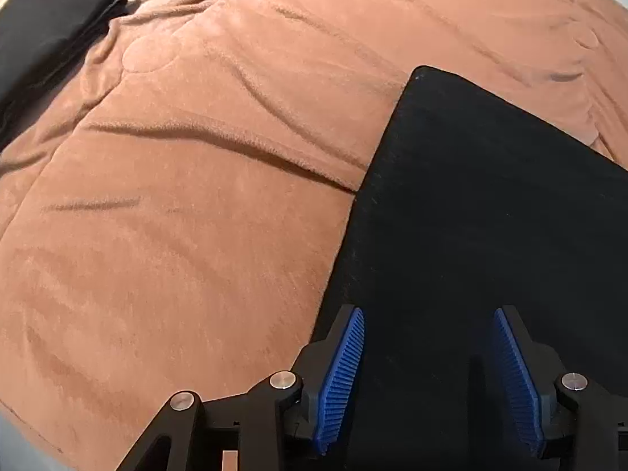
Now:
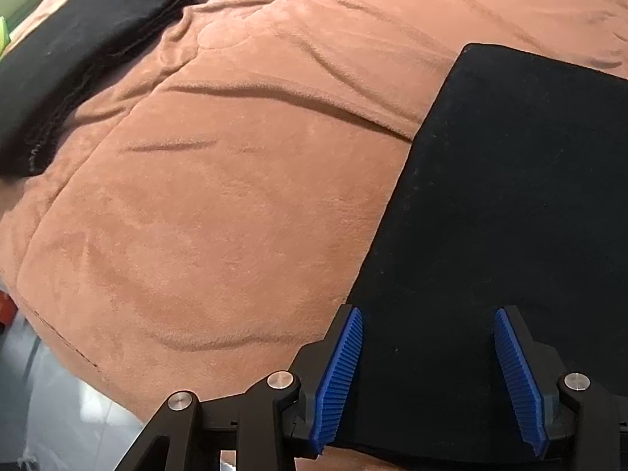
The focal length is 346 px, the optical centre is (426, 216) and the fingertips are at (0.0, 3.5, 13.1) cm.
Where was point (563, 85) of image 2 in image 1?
[518, 132]
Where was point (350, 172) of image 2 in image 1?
[286, 237]
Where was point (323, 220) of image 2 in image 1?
[261, 299]
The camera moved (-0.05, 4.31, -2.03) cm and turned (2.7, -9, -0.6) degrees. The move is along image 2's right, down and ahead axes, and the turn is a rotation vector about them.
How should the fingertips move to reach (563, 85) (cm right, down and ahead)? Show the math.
Match in image 1: (518, 132)
Lens distortion: too large to triangulate
Depth by eye ≈ 21.8 cm
Right of the camera ≈ 9.7 cm
Down from the camera ≈ -9.3 cm
Offset = (right, down, depth) − fingertips = (9.7, -9.3, 21.8) − (0.0, 3.5, 13.1) = (9.7, -12.8, 8.7) cm
Between the fingers? no
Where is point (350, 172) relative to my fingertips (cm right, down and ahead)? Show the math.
Match in image 1: (286, 237)
Lens distortion: small
With the camera's turn undone = (286, 237) rotated by (-2.7, 9, 0.6) degrees = (345, 251)
Shift in y = 251 − 172 = 79 px
Pixels from centre = 251 − 216 = 35 px
Depth = (focal length × move down − pixels from centre × move ahead) ÷ shift = (346 × 4.31 − 35 × (-2.03)) ÷ 79 = (1491.26 − (-71.05)) ÷ 79 = 1562.31 ÷ 79 = 19.8 cm
Right of the camera = (x − centre x) × depth ÷ focal length = (350 − 426) × 19.8 ÷ 346 = -4.3 cm
Down from the camera = (y − centre y) × depth ÷ focal length = (172 − 216) × 19.8 ÷ 346 = -2.5 cm
Offset = (right, down, depth) − fingertips = (-4.3, -2.5, 19.8) − (0.0, 3.5, 13.1) = (-4.3, -6.0, 6.7) cm
Between the fingers? no
